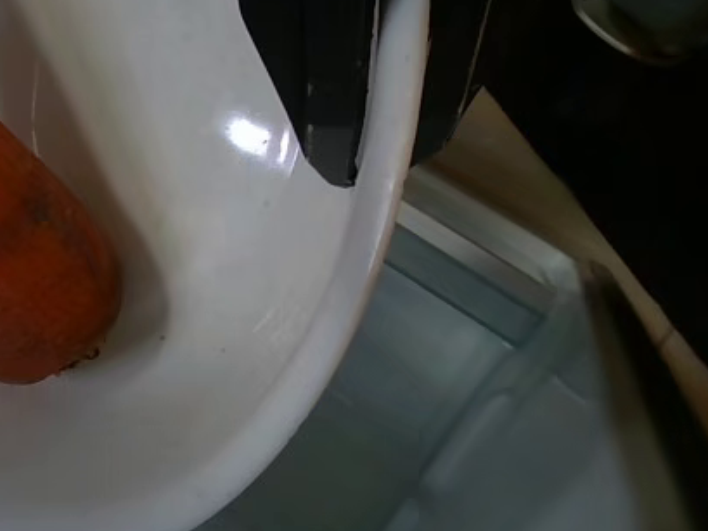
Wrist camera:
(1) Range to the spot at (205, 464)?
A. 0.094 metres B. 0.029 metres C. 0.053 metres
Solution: A
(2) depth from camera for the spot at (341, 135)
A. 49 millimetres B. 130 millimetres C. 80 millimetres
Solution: C
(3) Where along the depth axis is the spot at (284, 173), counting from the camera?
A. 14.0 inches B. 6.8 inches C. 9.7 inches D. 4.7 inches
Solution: D
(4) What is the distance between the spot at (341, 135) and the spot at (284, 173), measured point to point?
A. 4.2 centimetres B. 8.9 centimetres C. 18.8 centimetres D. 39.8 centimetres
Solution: A
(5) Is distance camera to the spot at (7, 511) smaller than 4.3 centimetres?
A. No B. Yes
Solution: A
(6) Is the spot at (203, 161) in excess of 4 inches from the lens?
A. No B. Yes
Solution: B
